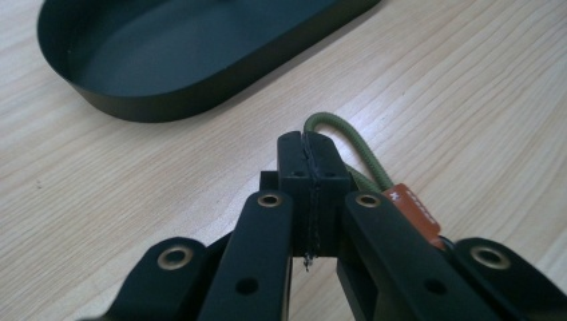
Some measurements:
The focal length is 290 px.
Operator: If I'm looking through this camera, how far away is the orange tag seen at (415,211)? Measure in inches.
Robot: The depth is 6.2 in.
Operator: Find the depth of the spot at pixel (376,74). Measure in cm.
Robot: Somewhere near 21.1 cm.
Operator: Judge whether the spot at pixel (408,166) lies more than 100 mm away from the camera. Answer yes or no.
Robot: Yes.
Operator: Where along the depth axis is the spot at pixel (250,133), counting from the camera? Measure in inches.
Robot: Somewhere near 7.5 in.
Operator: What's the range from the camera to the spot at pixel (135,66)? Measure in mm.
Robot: 214 mm or so.
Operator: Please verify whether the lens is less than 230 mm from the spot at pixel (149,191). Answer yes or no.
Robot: Yes.
